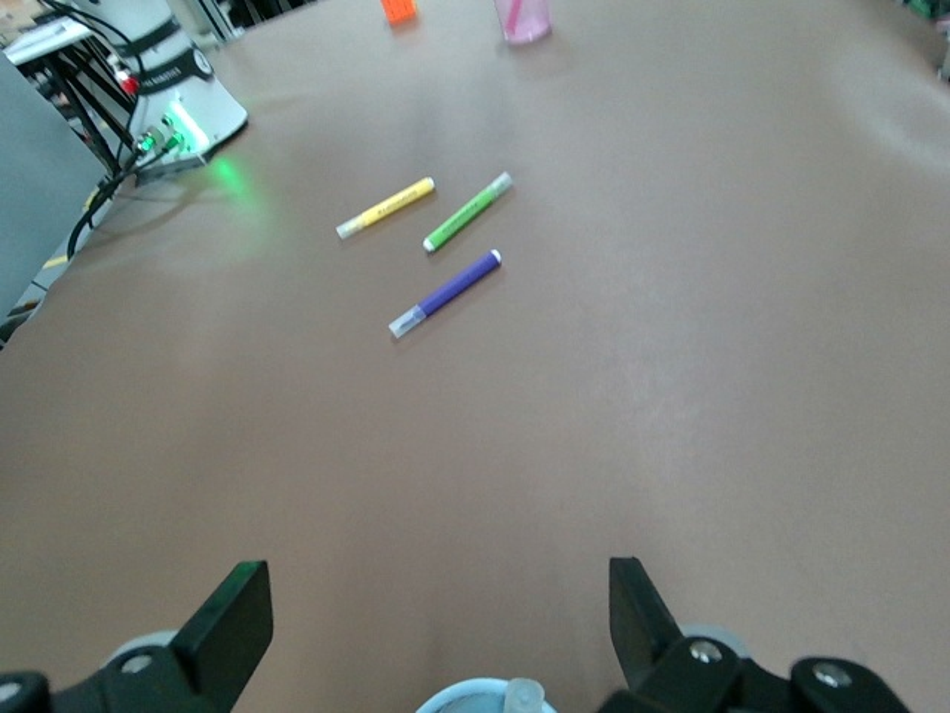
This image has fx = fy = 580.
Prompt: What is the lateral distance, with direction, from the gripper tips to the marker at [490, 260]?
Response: right by 1.1 in

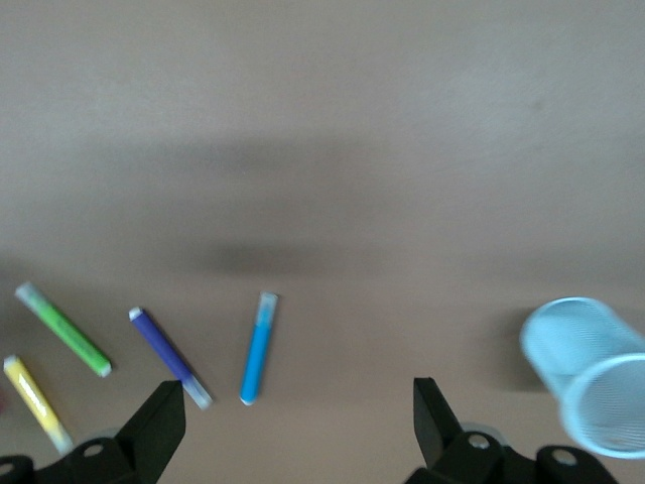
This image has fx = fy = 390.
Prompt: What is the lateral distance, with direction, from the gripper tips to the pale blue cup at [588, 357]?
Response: right by 8.2 in

